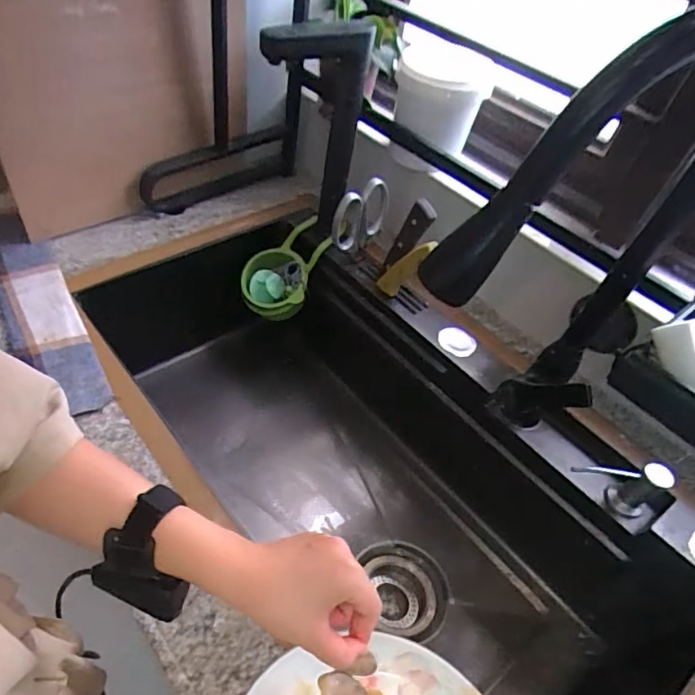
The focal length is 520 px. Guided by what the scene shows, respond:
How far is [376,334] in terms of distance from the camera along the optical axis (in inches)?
31.07

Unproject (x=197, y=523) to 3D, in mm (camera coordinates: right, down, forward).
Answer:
(-105, 123, 334)

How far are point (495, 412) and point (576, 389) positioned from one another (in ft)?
0.483

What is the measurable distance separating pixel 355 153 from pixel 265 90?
0.548 ft

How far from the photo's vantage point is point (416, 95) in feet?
2.293

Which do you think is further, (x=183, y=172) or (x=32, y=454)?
(x=183, y=172)

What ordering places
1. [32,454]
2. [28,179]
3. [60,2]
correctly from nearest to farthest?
[32,454] → [60,2] → [28,179]

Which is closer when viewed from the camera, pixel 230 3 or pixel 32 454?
pixel 32 454

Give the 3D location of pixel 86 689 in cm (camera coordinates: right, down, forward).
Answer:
(-22.7, 29.8, 39.0)

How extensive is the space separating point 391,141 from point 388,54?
110 millimetres

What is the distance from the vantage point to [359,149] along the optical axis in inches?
32.07

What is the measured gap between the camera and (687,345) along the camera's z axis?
0.470 metres

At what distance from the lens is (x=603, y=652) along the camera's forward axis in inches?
24.58

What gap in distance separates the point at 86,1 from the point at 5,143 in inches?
7.87

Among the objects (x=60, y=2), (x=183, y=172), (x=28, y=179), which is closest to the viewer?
(x=60, y=2)

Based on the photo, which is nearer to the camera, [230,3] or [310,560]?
[310,560]

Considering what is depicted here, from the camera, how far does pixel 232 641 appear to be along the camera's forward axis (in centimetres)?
40.7

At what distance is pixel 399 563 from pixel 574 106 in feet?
1.879

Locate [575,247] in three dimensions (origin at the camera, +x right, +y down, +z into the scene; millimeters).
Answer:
(241, -103, 616)

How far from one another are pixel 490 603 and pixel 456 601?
1.76 inches

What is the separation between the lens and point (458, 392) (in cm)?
70.9

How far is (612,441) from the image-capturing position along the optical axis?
0.640 m

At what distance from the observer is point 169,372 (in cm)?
82.7
